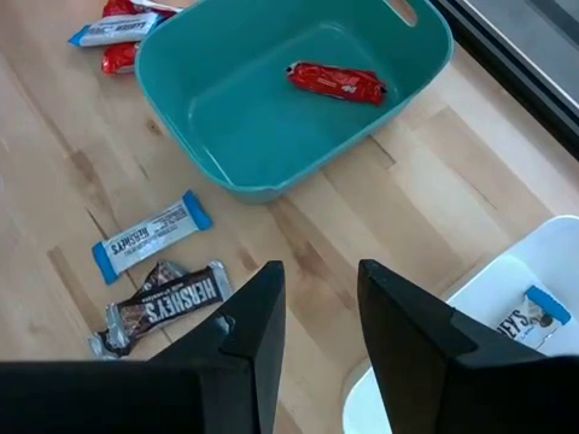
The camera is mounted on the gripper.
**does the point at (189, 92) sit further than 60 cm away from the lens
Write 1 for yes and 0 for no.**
0

